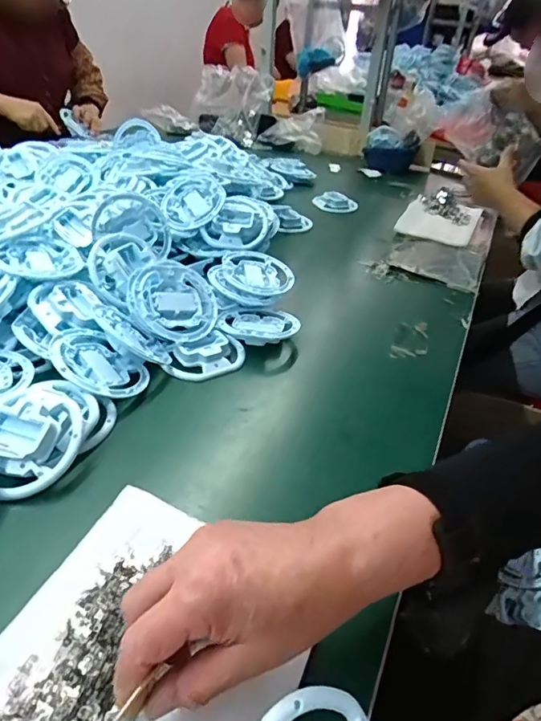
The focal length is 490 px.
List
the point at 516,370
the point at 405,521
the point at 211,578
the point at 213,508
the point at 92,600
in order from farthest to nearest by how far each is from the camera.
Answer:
the point at 516,370
the point at 213,508
the point at 92,600
the point at 405,521
the point at 211,578

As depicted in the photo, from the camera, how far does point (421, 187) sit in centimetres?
125.5

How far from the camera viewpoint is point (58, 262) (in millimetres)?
627

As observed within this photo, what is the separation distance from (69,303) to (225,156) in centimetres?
58.4

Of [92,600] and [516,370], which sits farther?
[516,370]

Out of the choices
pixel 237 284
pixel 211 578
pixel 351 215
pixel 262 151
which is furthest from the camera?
pixel 262 151

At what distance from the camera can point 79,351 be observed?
0.542m

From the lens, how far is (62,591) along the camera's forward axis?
34.4cm

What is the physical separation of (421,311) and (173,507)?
0.541 m

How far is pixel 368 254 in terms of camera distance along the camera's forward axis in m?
0.932

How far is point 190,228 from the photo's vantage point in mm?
756

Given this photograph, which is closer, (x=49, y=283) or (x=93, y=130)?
(x=49, y=283)

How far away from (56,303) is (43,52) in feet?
4.155

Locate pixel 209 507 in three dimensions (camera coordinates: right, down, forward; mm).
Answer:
(-54, 129, 430)

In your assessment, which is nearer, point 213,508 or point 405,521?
point 405,521

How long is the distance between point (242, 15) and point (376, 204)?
1.838m

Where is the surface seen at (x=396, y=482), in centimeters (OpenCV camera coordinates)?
(8.6, 8.4, 33.4)

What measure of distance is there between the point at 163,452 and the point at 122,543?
11.0 cm

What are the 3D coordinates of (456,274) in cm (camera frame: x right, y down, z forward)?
(32.0, -14.7, 84.2)

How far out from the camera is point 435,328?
0.762 meters

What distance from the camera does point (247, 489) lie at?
45.6cm

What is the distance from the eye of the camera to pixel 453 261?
0.881 meters

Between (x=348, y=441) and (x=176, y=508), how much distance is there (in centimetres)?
19.5
